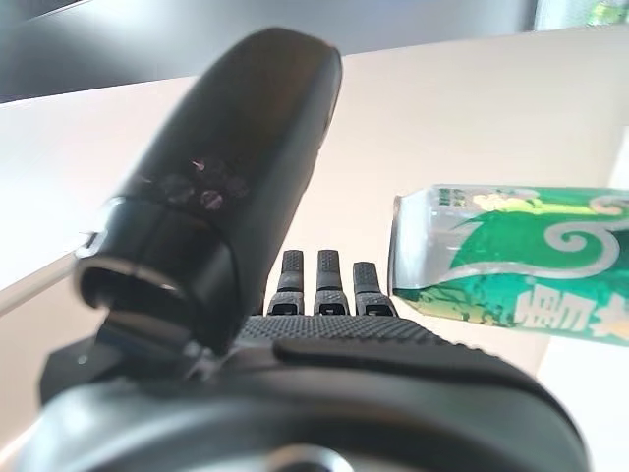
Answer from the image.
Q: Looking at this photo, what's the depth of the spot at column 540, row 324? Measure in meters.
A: Roughly 0.109m from the viewpoint.
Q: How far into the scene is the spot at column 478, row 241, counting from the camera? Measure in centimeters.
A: Depth: 11.0cm.
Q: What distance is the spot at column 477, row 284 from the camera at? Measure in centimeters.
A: Close to 10.9cm.
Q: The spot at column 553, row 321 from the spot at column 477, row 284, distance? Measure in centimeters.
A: Just about 2.9cm.
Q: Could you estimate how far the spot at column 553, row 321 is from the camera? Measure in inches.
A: About 4.1in from the camera.
